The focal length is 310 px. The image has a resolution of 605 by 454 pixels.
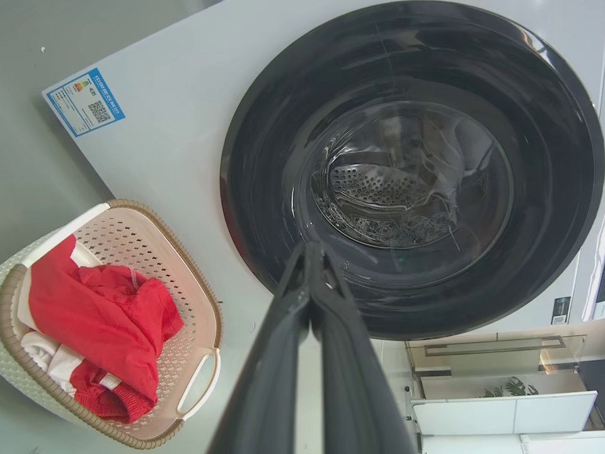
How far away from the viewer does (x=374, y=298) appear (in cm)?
53.6

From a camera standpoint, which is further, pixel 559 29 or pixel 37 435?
pixel 37 435

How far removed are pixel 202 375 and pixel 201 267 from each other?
0.612 feet

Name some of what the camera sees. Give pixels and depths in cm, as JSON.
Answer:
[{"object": "perforated steel drum", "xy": [384, 190], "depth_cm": 47.4}]

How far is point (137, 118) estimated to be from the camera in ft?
1.44

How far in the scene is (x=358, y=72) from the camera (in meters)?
0.34

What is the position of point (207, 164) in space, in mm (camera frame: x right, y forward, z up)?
(-138, 452, 90)

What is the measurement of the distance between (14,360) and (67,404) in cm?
6.4

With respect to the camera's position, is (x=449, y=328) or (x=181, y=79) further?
(x=449, y=328)

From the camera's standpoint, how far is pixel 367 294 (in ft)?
1.77

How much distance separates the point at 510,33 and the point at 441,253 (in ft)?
0.98

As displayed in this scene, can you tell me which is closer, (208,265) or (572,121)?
(572,121)

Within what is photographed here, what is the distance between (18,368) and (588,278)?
0.75 metres

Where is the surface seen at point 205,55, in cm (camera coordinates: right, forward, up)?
(-11.9, 38.7, 21.2)

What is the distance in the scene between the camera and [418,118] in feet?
1.27

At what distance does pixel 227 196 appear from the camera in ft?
1.44

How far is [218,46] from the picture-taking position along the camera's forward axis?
37.9 cm

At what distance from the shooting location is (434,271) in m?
0.49
